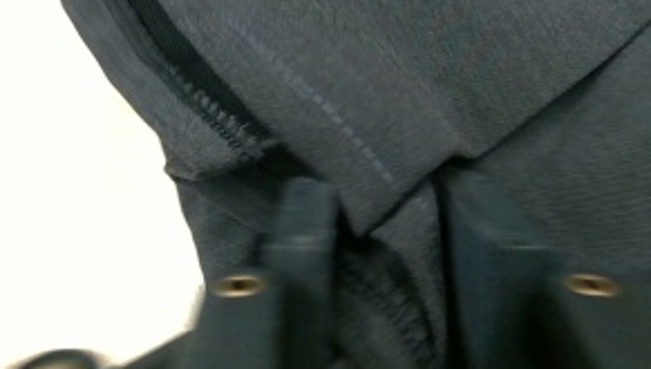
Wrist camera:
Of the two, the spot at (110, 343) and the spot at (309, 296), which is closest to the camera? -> the spot at (309, 296)
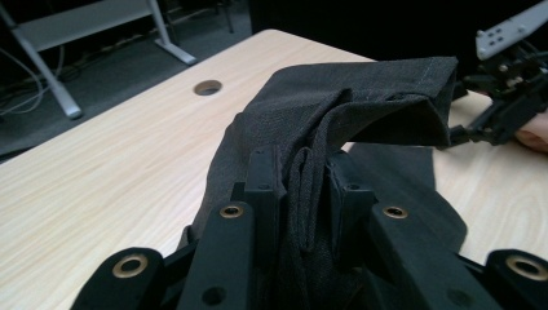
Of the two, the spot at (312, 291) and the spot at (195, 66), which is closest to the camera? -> the spot at (312, 291)
